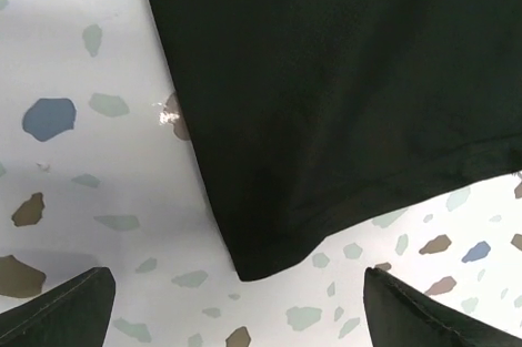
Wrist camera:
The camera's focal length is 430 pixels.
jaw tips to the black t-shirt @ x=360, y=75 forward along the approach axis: 0.059 m
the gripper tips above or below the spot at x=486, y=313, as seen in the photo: above
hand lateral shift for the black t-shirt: 0.045 m right
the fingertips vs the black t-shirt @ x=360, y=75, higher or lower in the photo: lower
